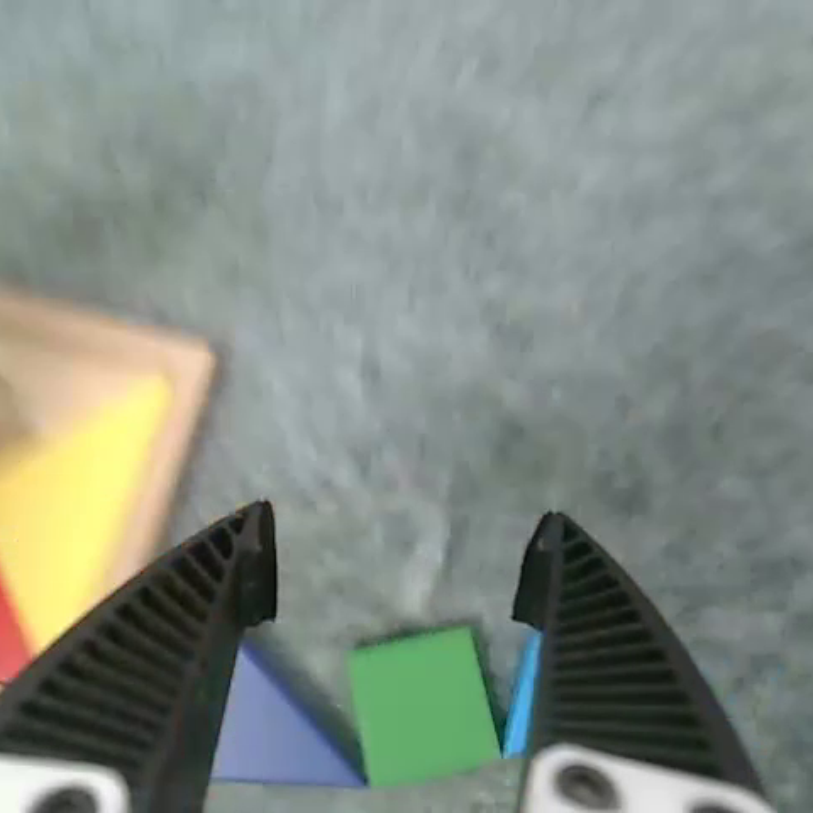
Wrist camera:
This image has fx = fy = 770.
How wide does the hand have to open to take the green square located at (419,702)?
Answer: 4.0 cm.
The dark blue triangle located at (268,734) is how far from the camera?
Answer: 22.4 cm.
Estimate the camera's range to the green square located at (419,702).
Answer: 22.0 cm.
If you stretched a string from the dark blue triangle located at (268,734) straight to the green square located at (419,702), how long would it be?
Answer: 4.5 cm.
